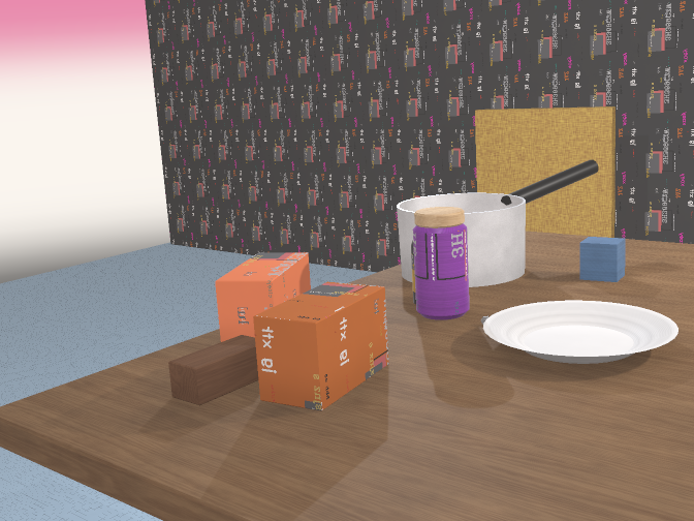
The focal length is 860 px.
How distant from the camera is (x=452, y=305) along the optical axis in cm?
95.6

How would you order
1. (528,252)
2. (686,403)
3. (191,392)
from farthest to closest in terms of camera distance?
(528,252)
(191,392)
(686,403)

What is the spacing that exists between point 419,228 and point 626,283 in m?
0.293

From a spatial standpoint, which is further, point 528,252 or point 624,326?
point 528,252

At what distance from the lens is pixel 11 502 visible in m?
2.524

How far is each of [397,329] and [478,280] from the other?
19.6 centimetres

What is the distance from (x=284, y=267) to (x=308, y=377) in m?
0.227

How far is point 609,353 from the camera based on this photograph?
2.677 ft

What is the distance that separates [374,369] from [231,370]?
13.2 centimetres

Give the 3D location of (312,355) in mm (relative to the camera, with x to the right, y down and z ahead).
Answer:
(-29, 79, 720)

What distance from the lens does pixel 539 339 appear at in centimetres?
86.6

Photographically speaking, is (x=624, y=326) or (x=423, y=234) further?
(x=423, y=234)

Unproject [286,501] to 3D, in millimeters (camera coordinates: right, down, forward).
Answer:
(-41, 162, 579)

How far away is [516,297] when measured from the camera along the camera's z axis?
103.8cm

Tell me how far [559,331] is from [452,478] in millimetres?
332

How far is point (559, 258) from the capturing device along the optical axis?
1217mm

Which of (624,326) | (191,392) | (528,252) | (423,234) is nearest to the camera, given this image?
(191,392)

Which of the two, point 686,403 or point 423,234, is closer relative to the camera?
point 686,403

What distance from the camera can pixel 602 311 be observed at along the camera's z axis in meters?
0.913

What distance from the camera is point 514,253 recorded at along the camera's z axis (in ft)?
3.648

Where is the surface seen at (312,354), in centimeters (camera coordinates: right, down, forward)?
(-2.9, 7.8, 72.0)

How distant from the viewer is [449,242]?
94.0 cm

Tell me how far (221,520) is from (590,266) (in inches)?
26.22
